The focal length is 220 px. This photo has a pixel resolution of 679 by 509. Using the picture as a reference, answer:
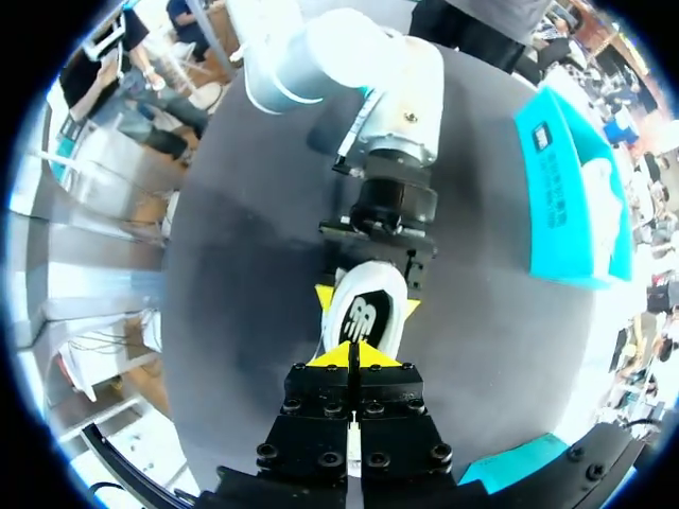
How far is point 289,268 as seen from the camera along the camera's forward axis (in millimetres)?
296

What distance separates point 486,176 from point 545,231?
14.5 centimetres

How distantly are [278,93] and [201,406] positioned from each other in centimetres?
50.2

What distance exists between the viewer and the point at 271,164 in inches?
12.13

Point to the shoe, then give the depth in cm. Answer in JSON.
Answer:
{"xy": [366, 312], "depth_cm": 25.0}

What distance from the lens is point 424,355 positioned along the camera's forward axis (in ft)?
0.97

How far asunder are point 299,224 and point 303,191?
50mm

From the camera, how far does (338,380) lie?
3.22 inches

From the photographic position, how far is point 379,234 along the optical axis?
9.12 inches

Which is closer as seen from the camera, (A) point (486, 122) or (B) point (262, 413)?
(B) point (262, 413)

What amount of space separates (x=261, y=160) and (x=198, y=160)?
0.14m

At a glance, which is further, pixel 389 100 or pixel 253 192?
pixel 253 192

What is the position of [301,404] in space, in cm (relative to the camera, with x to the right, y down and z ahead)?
(-2.0, 5.3, 6.9)

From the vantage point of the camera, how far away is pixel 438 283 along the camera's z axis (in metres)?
0.30

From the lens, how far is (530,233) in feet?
1.04

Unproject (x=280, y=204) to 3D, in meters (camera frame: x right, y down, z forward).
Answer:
(-0.107, -0.082, 0.303)

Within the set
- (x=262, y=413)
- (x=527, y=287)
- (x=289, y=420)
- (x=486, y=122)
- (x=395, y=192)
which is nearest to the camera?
(x=289, y=420)

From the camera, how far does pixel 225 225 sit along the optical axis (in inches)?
11.71
